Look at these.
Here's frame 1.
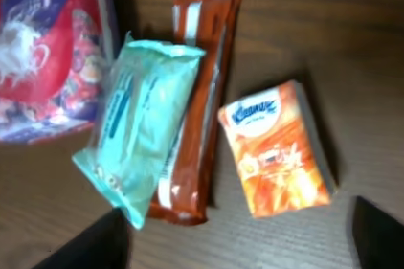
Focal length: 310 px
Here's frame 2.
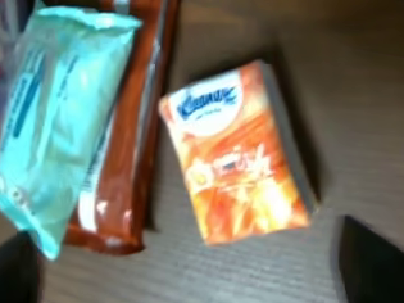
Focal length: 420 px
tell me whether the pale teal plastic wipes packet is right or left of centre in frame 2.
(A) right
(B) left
(B) left
